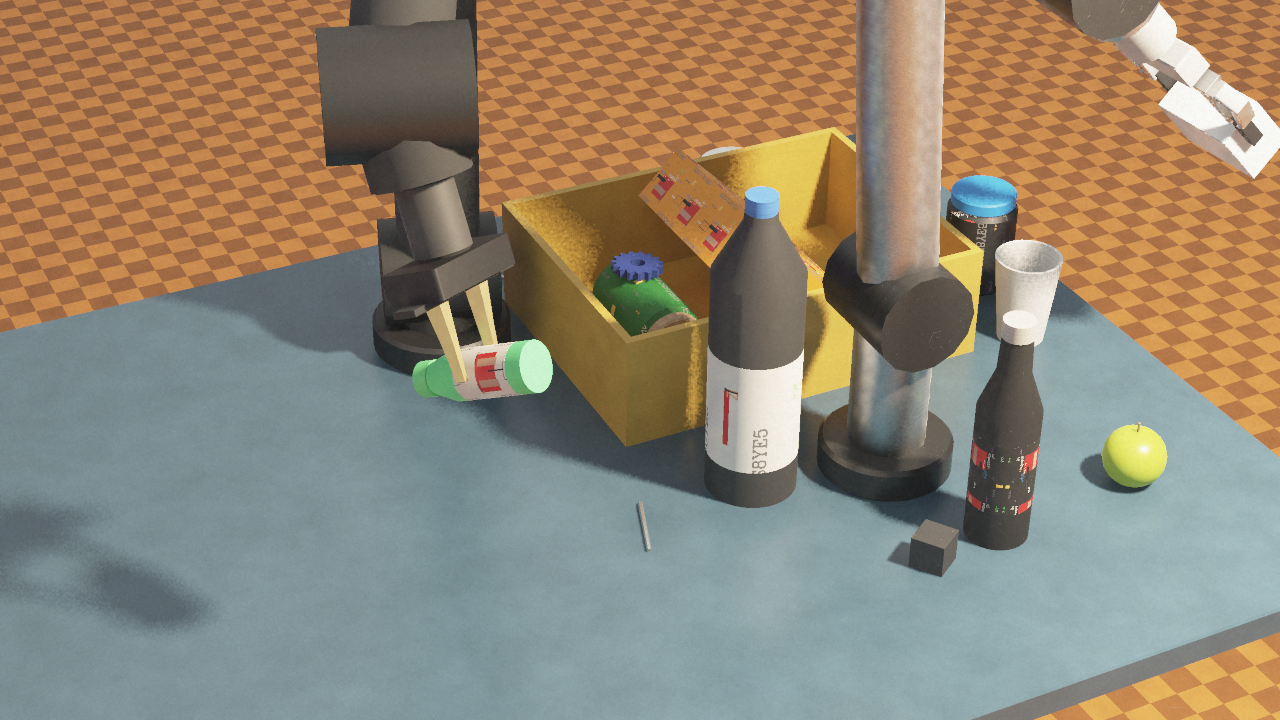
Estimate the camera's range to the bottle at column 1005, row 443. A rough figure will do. 2.0m
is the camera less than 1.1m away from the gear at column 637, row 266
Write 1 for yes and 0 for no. 0
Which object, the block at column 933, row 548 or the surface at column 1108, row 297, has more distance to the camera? the surface at column 1108, row 297
